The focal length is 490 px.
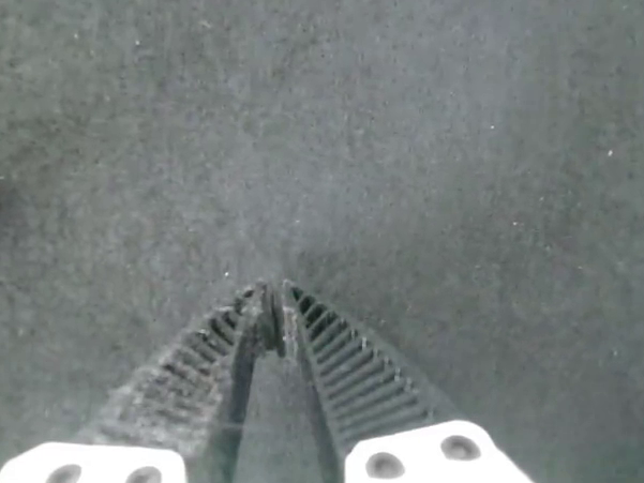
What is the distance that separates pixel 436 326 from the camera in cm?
14.3

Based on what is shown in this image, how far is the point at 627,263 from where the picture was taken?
0.480ft

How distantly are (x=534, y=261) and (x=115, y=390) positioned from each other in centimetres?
12.6

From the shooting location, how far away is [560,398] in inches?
5.72

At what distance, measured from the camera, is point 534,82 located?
0.145m

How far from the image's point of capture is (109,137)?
138 mm

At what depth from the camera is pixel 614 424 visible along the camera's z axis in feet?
0.479

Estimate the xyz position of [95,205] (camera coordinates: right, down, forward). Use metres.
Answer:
(-0.065, -0.010, 0.138)

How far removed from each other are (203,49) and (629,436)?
16.9 cm

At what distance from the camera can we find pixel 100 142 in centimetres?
13.8

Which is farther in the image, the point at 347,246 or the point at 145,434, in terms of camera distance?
the point at 347,246

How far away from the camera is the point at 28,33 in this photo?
137mm

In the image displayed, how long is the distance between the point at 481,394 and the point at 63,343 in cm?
12.1

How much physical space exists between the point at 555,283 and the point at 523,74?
6.2cm

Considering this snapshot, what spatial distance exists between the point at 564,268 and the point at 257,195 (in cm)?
9.2

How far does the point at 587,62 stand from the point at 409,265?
8.0cm

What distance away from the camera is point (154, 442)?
0.262 feet

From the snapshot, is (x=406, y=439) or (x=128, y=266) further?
(x=128, y=266)

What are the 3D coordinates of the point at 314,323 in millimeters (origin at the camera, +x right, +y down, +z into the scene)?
(-2, 19, 111)

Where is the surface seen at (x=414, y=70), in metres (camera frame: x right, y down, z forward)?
(0.027, -0.050, 0.143)

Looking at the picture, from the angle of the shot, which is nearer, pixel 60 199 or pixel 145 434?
pixel 145 434
